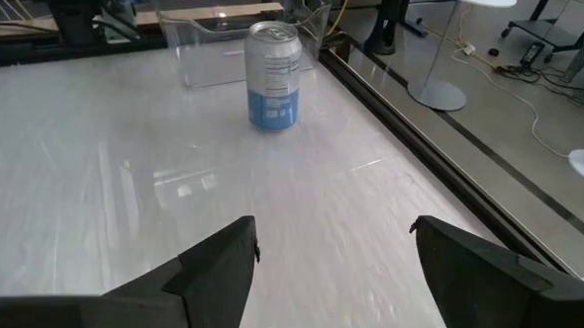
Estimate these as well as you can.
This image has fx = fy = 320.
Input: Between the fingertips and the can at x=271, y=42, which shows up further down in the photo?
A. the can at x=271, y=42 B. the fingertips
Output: B
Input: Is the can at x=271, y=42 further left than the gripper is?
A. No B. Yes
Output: B
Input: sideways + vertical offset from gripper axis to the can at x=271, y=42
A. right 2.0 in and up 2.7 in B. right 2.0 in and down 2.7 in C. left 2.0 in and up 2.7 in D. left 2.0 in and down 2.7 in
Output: C
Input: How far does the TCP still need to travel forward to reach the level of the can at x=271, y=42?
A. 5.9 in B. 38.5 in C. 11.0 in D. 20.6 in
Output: C
